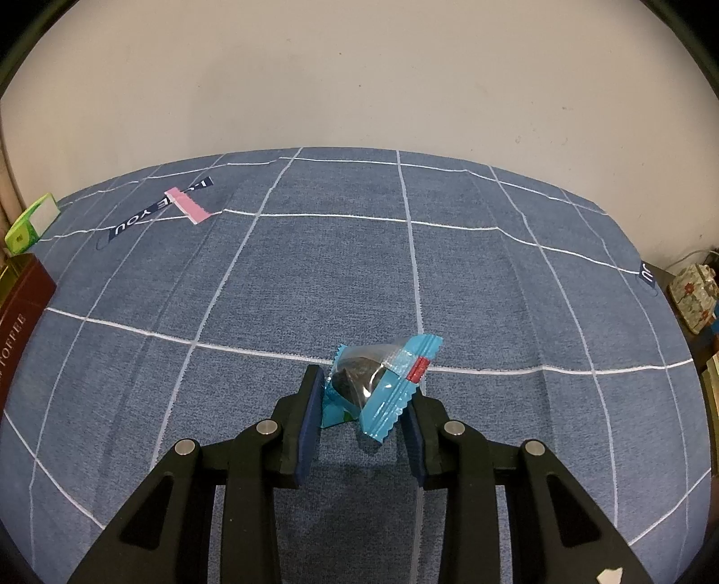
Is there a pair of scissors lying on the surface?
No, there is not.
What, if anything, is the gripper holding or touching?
A small blue-wrapped candy
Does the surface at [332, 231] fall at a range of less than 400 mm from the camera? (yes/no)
Yes.
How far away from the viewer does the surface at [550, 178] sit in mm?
304
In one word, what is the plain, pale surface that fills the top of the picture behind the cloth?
Wall
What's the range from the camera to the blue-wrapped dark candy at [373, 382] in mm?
95
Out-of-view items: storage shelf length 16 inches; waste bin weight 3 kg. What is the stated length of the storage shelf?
16 inches
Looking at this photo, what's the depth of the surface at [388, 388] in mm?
92
